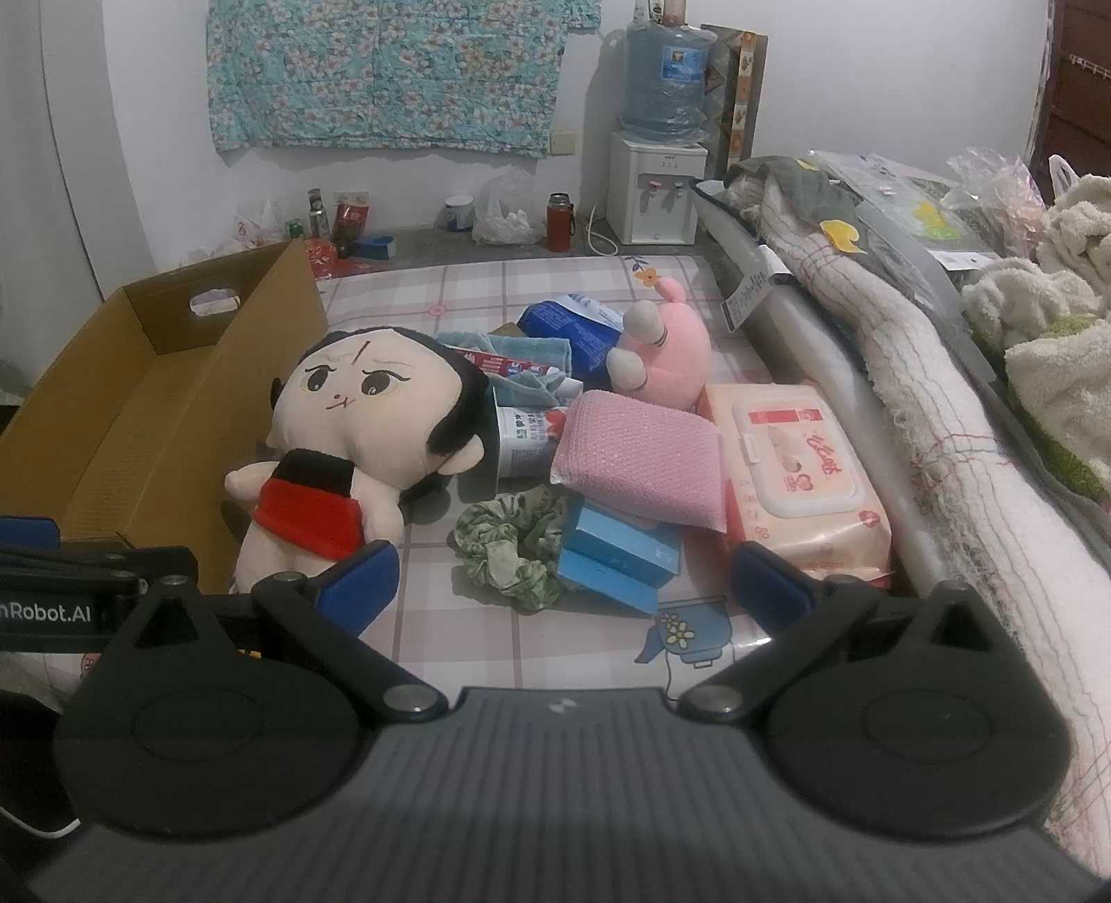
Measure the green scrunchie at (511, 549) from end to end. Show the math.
Physical size ≈ 7.0 cm
Edges: (508, 493), (516, 599)
Size in the image = √((516 - 508)² + (599 - 493)²) = 106 px
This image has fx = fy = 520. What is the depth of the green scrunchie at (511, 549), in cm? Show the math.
Depth = focal length · physical size / size in the image = 520 · 7.0 / 106 = 34.3 cm
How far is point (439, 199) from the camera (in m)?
1.592
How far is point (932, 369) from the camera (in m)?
0.315
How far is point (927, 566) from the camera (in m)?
0.255
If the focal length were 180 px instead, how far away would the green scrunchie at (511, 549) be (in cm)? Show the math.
Depth = focal length · physical size / size in the image = 180 · 7.0 / 106 = 11.9 cm
